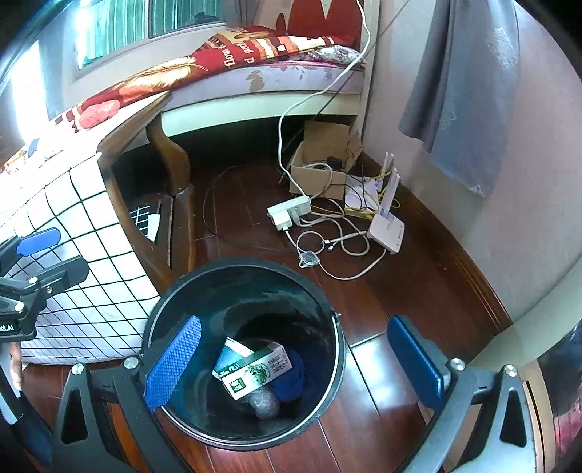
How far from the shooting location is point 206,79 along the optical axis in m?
0.508

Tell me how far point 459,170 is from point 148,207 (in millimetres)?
881

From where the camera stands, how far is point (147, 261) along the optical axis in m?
0.228

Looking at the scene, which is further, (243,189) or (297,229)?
(243,189)

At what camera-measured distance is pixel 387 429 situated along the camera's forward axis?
32.5 centimetres

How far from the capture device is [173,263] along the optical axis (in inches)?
19.30

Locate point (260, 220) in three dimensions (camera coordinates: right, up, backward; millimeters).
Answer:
(-106, 98, -711)

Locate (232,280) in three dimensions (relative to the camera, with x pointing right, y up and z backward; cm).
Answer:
(-8.9, -4.3, -31.4)

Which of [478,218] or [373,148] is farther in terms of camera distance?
[373,148]

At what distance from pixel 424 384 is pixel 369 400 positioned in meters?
0.422

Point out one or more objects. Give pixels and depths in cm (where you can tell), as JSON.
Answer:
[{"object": "blue cloth", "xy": [291, 378], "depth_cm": 37.6}, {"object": "router", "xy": [387, 229], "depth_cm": 64.4}, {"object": "green-and-white carton", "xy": [256, 369], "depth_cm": 35.1}, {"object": "crumpled clear wrap", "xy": [265, 404]}, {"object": "cardboard box", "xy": [320, 167]}, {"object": "power strip", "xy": [288, 211], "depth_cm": 67.0}]

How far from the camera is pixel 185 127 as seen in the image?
61.8 centimetres

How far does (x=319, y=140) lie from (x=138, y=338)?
0.919m

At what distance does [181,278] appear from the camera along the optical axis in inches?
10.92

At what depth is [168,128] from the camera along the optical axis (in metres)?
0.592

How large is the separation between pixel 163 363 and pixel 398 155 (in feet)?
2.937

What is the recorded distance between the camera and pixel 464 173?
333 millimetres

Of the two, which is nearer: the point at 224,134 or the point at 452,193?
the point at 452,193
